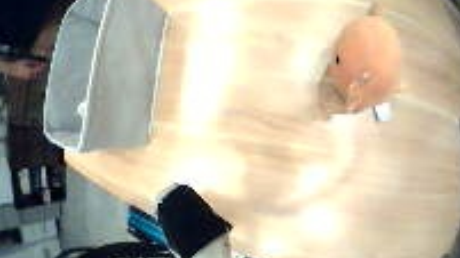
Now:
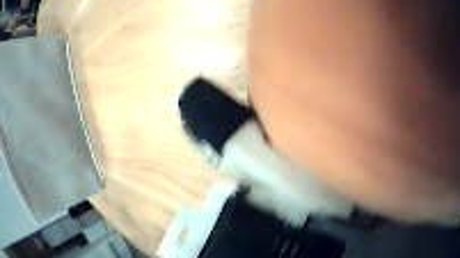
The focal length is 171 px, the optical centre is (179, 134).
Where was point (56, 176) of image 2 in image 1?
[123, 108]
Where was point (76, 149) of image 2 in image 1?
[146, 95]
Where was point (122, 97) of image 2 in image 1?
[234, 63]
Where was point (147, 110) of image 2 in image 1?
[256, 73]
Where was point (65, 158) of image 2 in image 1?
[136, 97]
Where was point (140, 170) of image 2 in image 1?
[227, 113]
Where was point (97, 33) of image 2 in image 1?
[221, 22]
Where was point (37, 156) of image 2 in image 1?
[120, 81]
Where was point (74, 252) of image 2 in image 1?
[6, 246]
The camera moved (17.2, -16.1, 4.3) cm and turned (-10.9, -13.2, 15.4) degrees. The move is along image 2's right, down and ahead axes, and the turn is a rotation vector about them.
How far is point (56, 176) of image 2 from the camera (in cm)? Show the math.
In image 1: (123, 108)
Lens distortion: too large to triangulate
Depth ≈ 25.9 cm
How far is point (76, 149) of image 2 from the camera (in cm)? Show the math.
In image 1: (146, 95)
Lens distortion: too large to triangulate
Depth ≈ 28.7 cm
